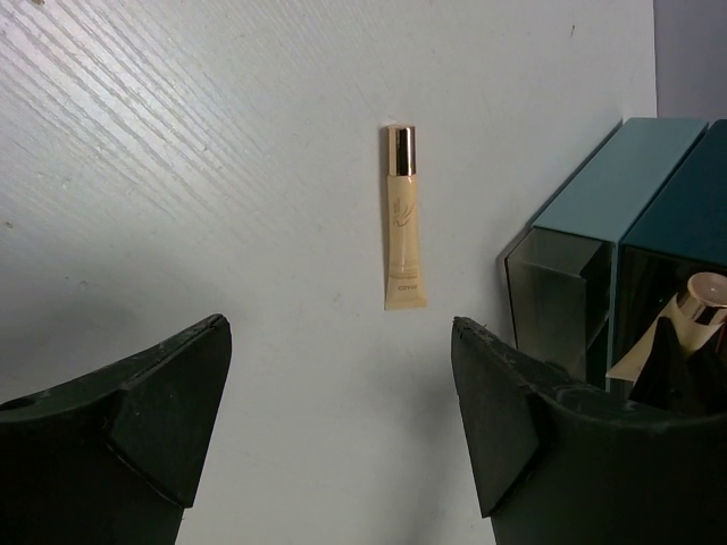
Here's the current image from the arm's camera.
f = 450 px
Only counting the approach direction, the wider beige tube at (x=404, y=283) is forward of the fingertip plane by 11.0 cm.
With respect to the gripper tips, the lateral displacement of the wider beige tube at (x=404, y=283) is 3.9 cm to the right.
